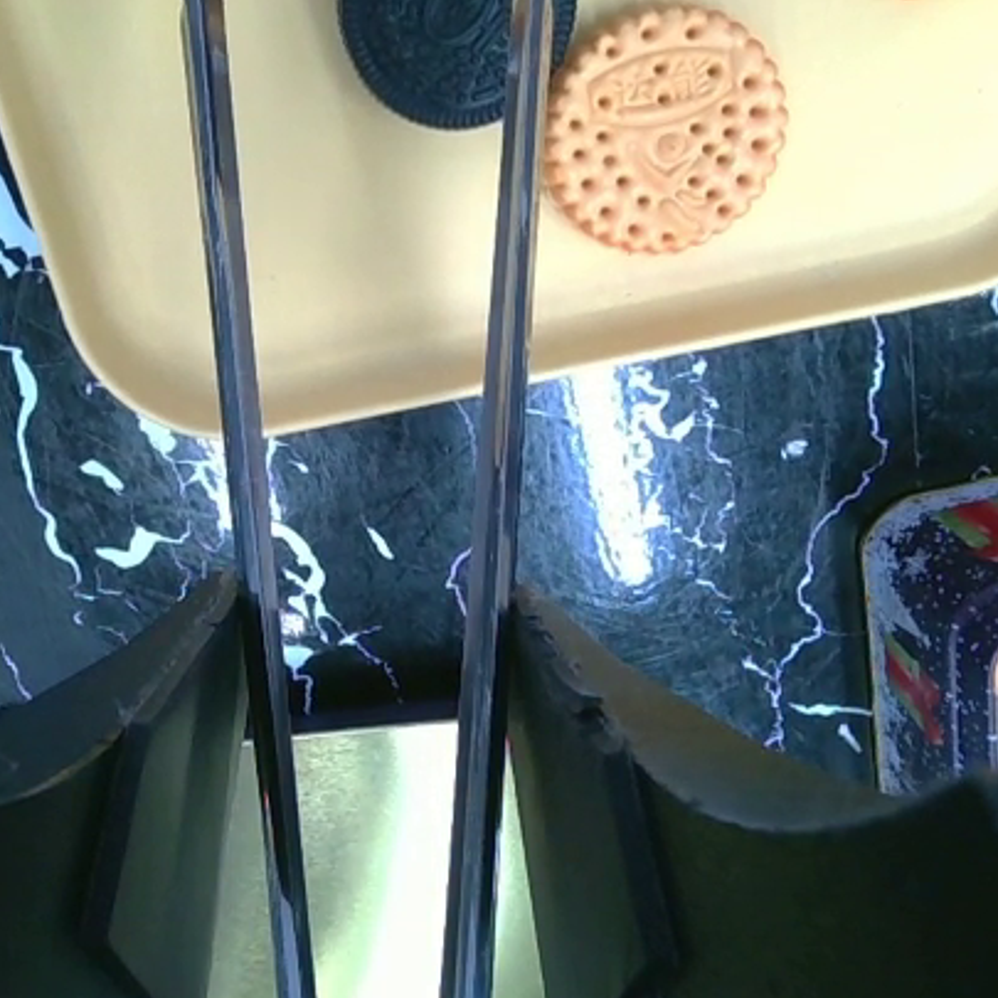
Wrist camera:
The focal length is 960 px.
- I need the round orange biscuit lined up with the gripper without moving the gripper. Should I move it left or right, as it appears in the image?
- left
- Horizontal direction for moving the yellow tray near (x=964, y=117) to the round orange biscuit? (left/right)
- left
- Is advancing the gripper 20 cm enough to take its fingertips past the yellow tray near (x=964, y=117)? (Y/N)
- Y
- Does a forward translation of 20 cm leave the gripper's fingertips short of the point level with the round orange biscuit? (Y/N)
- N
